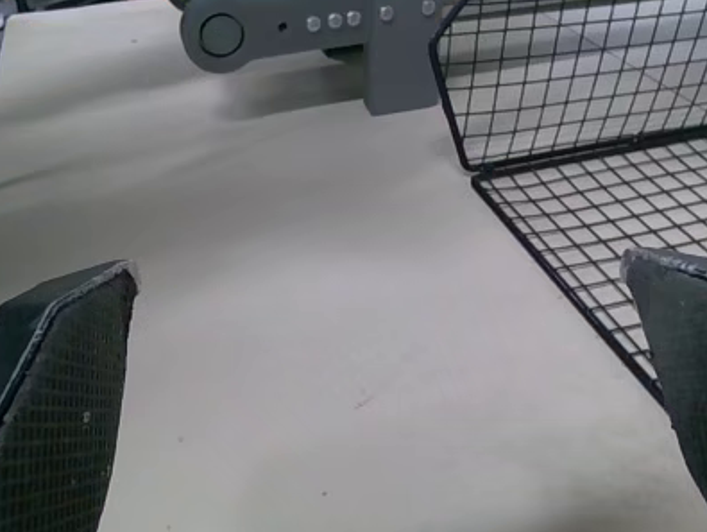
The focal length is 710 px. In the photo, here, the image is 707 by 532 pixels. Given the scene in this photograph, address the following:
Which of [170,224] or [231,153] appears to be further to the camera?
[231,153]

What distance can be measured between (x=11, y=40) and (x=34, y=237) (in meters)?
0.33

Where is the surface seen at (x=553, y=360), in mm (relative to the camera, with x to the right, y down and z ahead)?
(68, 32, 245)

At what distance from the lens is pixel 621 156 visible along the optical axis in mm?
357

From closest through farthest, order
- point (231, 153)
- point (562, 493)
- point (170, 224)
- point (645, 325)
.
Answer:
point (645, 325) → point (562, 493) → point (170, 224) → point (231, 153)

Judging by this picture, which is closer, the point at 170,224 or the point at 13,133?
the point at 170,224

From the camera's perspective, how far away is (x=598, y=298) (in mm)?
272

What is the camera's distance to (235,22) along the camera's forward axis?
0.34 metres

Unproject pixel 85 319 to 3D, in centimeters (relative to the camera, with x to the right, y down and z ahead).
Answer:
(-3.1, 0.6, 7.9)

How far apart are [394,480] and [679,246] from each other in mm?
169

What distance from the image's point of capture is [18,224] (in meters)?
0.32

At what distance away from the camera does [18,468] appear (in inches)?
2.48

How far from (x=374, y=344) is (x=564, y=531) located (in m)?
0.09

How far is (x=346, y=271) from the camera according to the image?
0.29 metres

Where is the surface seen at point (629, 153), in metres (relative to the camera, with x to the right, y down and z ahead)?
(0.137, -0.056, 0.358)

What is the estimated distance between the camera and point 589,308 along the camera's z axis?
26.4cm

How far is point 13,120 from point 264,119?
156 mm

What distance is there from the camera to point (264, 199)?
334 mm

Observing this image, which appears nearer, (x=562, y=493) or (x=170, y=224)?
(x=562, y=493)

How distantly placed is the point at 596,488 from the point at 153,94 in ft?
1.14

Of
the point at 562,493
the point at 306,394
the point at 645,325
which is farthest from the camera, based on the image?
the point at 306,394

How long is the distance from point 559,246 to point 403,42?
0.15m

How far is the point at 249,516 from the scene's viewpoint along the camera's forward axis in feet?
0.64
